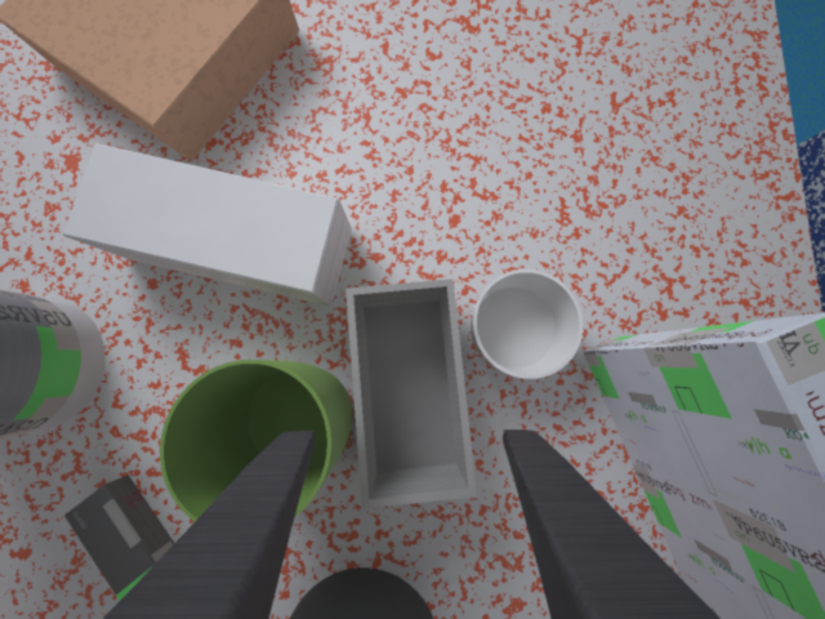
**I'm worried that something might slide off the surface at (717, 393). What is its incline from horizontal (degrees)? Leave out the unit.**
90

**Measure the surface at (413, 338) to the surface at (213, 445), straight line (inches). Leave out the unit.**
3.8

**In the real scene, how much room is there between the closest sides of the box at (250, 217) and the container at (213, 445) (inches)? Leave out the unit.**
1.1

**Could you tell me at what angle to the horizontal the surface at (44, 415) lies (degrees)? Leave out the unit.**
89

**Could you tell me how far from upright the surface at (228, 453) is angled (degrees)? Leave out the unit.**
2

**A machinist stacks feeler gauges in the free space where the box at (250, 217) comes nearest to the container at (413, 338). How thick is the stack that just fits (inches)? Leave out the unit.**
0.5

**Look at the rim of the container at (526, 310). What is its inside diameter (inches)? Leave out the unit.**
1.8

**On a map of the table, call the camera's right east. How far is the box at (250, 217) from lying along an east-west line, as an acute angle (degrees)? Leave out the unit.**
13

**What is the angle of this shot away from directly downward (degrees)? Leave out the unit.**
7

